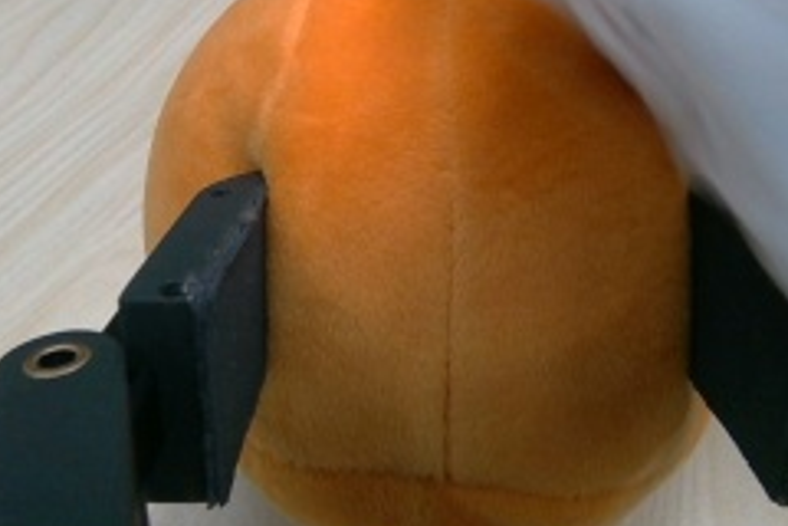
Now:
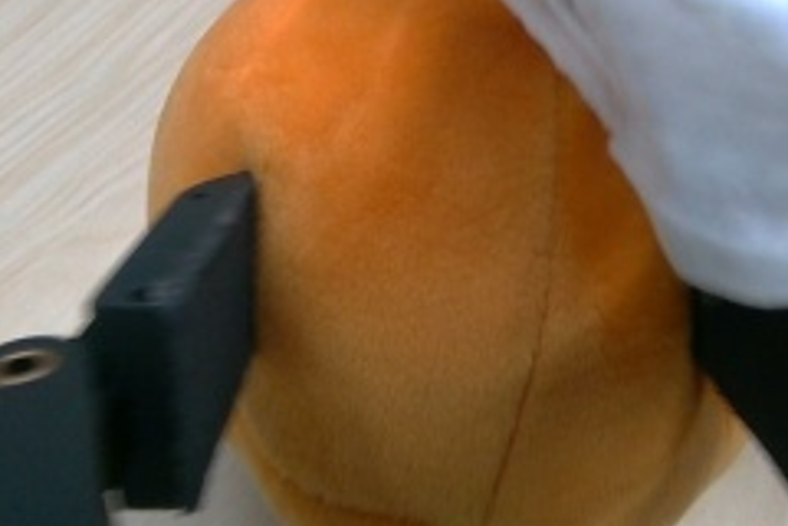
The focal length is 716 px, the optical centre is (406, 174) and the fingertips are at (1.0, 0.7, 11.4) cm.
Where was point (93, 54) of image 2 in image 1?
[133, 72]
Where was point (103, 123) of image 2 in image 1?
[144, 139]
